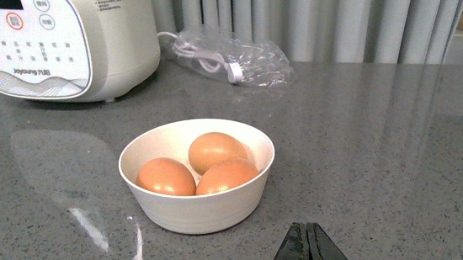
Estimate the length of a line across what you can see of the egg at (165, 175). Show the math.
Actual span: about 4.3 cm
Endpoints: (139, 170), (195, 181)
Apparent span = sqrt((195 - 139)^2 + (181 - 170)^2) = 57 px
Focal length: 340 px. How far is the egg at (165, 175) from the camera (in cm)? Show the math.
Depth = focal length * actual span / apparent span = 340 * 4.3 / 57 = 25.6 cm
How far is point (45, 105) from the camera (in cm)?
45.1
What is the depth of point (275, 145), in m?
0.369
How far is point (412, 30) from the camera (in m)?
0.655
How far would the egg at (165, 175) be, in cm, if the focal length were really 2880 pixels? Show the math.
Depth = focal length * actual span / apparent span = 2880 * 4.3 / 57 = 217.3 cm
